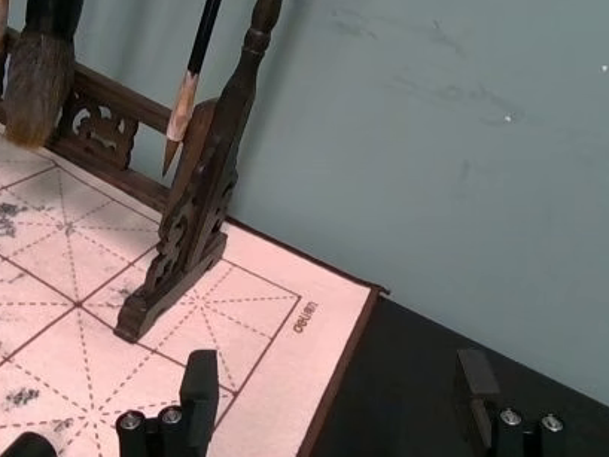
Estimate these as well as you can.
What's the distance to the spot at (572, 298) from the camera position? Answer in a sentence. In camera coordinates, the spot at (572, 298) has a depth of 40.0 centimetres.
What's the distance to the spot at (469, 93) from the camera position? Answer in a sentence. In camera coordinates, the spot at (469, 93) has a depth of 36.6 centimetres.
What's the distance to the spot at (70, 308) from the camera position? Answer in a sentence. In camera coordinates, the spot at (70, 308) has a depth of 31.4 centimetres.
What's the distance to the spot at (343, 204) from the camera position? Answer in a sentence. In camera coordinates, the spot at (343, 204) has a depth of 42.0 centimetres.
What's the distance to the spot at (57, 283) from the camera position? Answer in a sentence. In camera coordinates, the spot at (57, 283) has a depth of 32.5 centimetres.
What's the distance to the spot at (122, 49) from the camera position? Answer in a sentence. In camera coordinates, the spot at (122, 49) has a depth of 42.3 centimetres.
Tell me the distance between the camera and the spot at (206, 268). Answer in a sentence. The camera sees the spot at (206, 268) at a depth of 37.9 centimetres.
